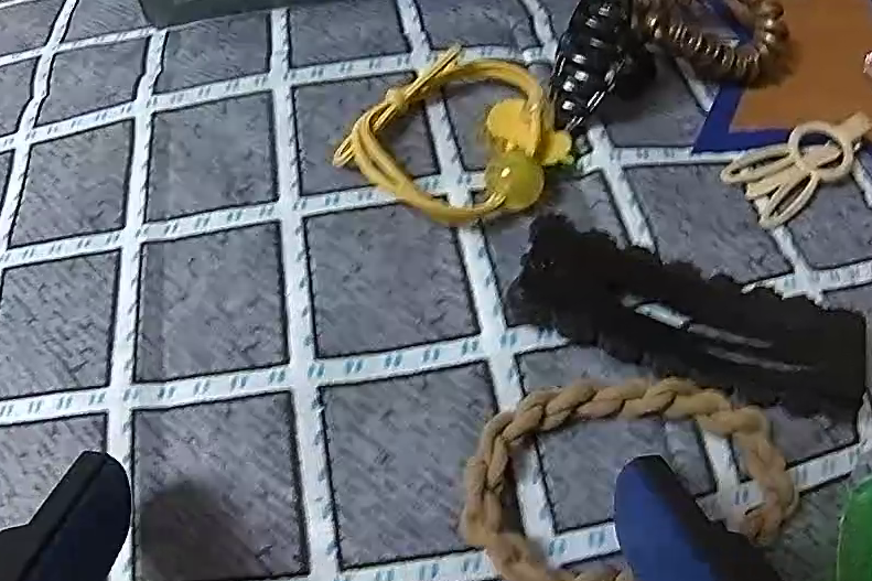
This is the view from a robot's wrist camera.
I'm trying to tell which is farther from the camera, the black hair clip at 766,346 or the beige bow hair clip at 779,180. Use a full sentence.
Measured from the camera, the farther of the black hair clip at 766,346 and the beige bow hair clip at 779,180 is the beige bow hair clip.

